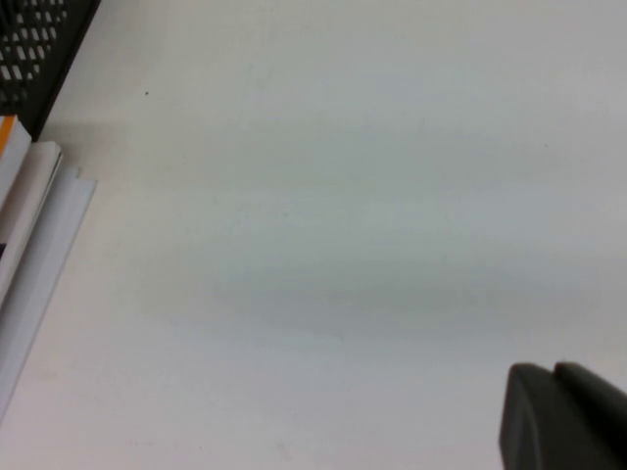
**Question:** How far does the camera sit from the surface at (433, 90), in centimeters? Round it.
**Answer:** 43 cm from the camera.

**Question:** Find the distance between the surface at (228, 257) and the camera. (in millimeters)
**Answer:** 368 mm or so.

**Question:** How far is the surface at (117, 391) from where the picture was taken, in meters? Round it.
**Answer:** That's 0.33 m.

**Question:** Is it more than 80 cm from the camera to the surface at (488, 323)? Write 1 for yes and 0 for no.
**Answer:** 0

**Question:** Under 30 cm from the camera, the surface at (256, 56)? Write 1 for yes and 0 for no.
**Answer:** 0

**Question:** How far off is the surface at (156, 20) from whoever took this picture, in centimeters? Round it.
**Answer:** It's roughly 50 cm from the lens.

